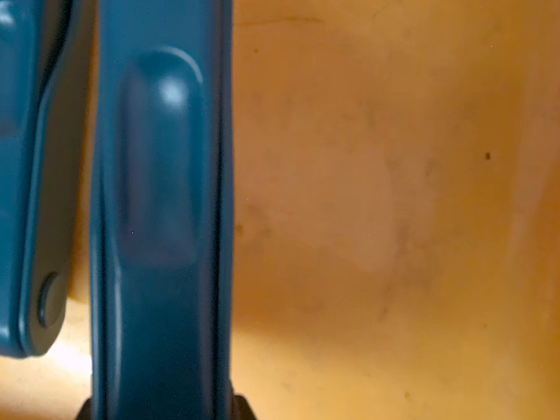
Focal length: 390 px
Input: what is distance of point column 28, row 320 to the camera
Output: approximately 95 mm
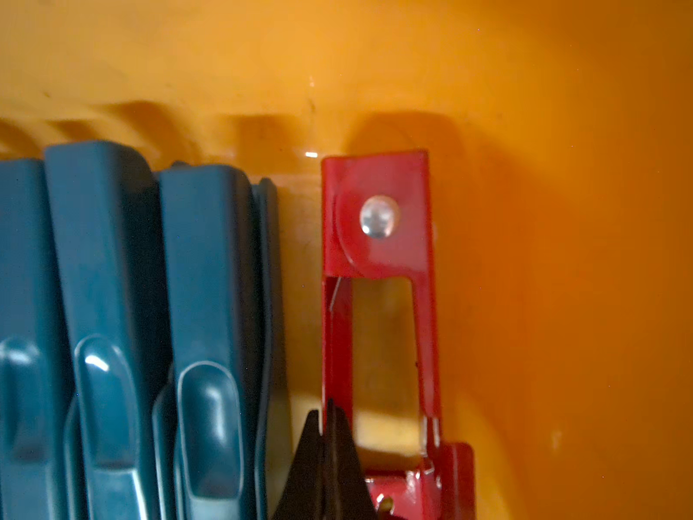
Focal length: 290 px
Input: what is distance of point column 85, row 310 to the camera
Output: approximately 75 mm
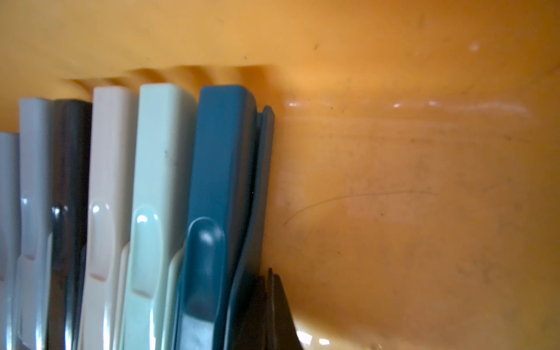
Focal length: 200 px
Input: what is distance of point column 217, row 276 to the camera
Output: approximately 69 mm
